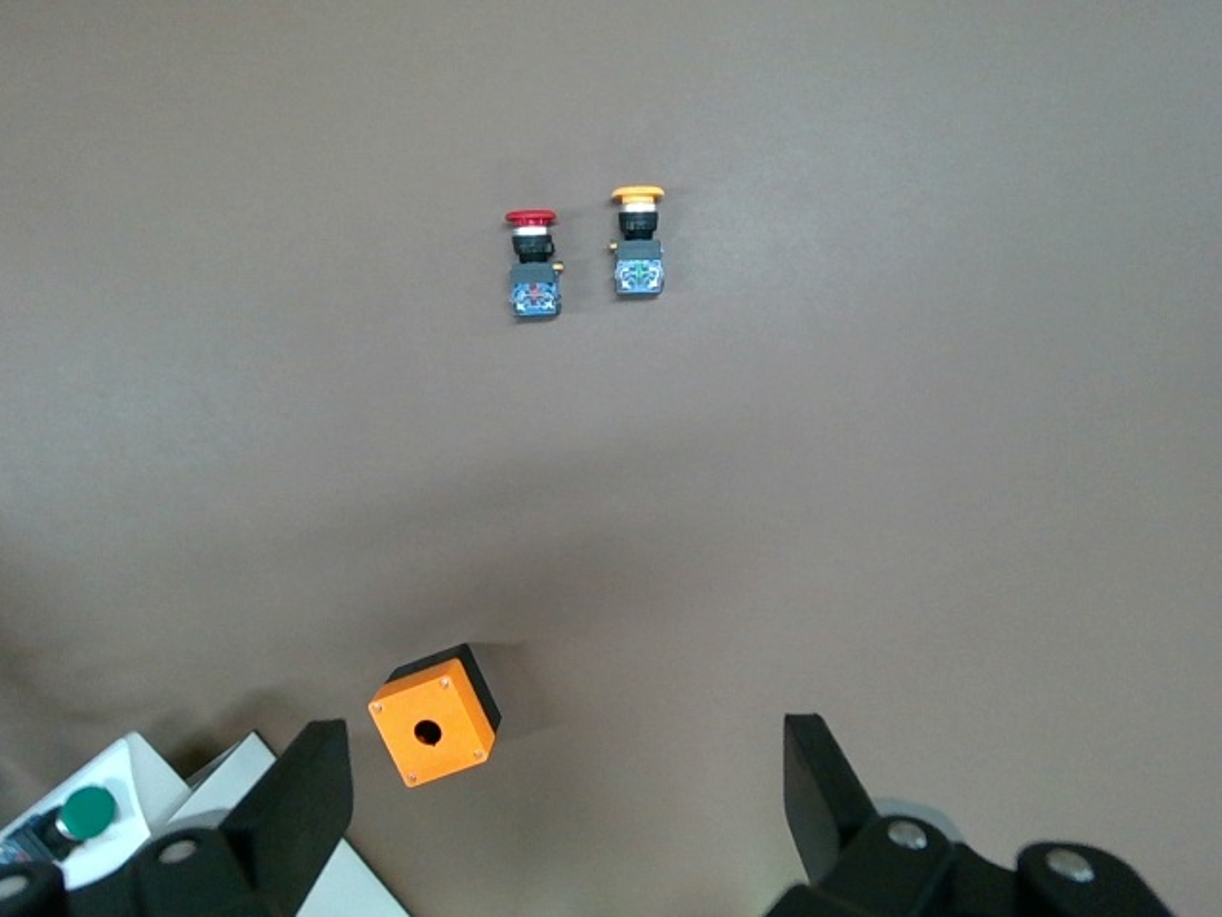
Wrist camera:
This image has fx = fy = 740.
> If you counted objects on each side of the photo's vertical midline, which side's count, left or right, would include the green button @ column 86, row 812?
Left
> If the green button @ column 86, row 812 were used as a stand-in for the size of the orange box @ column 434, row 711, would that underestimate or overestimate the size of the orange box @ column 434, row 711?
Underestimate
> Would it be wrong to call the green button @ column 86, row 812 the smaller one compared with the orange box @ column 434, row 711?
No
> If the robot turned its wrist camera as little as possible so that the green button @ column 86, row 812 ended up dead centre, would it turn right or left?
Left
